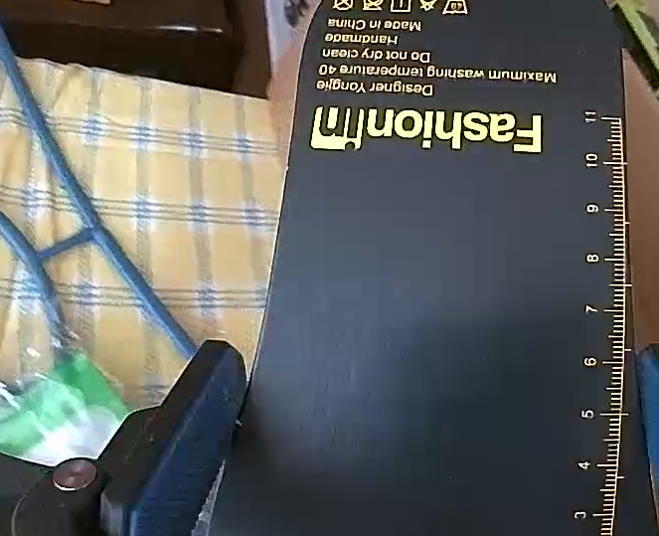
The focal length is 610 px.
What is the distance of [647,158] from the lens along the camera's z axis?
377mm

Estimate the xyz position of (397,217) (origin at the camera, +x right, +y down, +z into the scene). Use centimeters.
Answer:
(1.3, -0.9, 11.4)

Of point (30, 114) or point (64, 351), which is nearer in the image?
point (64, 351)

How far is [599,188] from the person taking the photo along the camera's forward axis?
0.105 meters

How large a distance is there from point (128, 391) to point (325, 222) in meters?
0.173

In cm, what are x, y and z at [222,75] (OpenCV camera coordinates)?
(-13.0, -22.1, 68.9)

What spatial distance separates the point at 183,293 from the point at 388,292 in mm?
194

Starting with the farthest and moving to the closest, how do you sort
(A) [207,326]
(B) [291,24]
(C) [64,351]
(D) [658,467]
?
(B) [291,24], (A) [207,326], (C) [64,351], (D) [658,467]

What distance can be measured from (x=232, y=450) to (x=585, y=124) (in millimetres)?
91

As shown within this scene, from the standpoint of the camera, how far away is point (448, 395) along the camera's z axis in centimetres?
10.6

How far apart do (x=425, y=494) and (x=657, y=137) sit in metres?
0.360

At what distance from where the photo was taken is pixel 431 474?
103mm

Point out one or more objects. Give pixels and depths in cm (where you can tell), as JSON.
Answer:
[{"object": "blue hanger", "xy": [0, 222]}, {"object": "black-and-gold card", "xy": [441, 345], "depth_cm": 10.7}, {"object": "yellow checked cloth", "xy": [163, 184], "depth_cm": 31.1}]

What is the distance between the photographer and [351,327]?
11.2 centimetres

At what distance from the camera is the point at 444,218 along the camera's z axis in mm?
111

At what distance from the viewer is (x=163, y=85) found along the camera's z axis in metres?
0.340

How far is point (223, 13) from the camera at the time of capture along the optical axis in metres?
0.665

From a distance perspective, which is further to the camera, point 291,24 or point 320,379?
point 291,24
